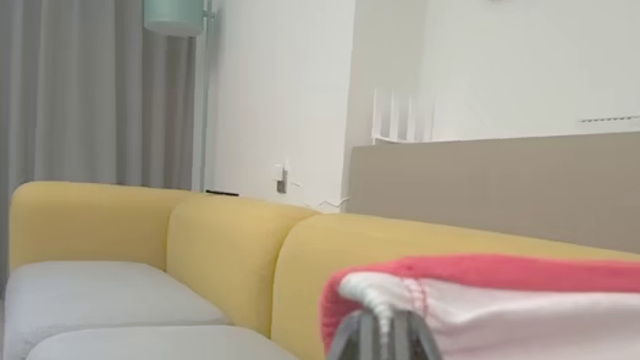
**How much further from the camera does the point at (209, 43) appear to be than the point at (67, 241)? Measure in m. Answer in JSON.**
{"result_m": 0.87}

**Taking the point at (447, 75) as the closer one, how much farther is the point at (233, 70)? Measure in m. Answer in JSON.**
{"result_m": 1.10}

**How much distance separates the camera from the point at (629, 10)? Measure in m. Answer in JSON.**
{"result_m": 1.39}

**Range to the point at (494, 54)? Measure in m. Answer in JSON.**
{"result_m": 1.80}

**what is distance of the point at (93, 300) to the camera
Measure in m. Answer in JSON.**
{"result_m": 1.76}

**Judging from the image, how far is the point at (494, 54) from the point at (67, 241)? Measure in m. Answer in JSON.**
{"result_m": 1.86}

